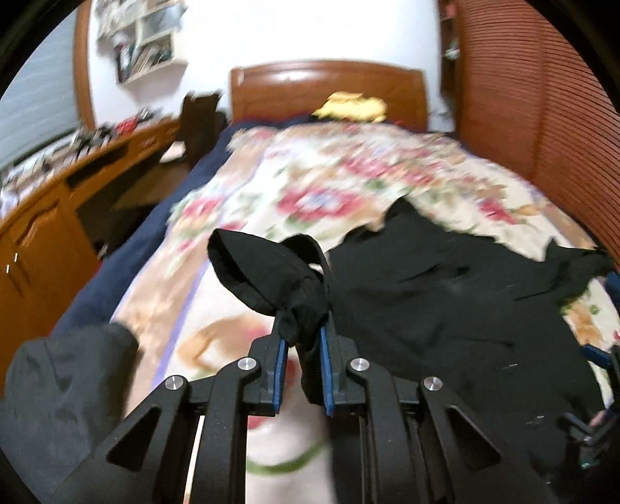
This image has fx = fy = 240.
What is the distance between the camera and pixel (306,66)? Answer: approx. 120.4 centimeters
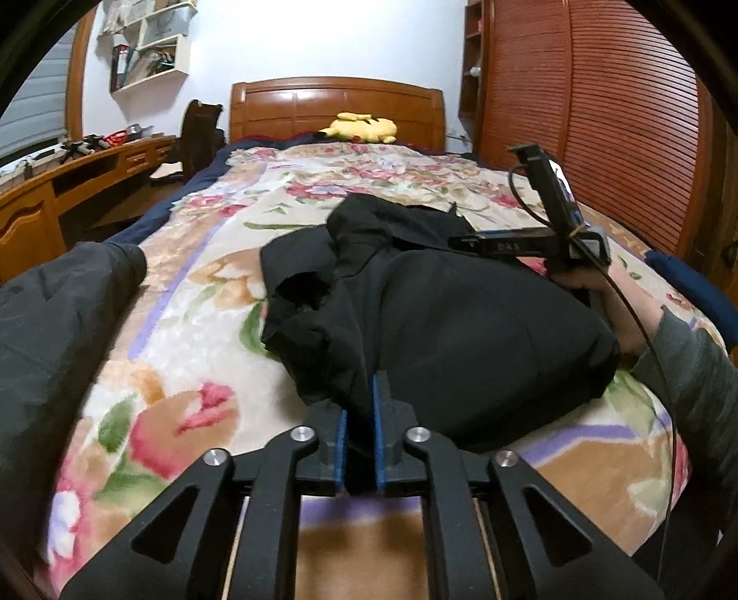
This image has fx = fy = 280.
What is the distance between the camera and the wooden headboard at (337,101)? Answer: approx. 140.6 centimeters
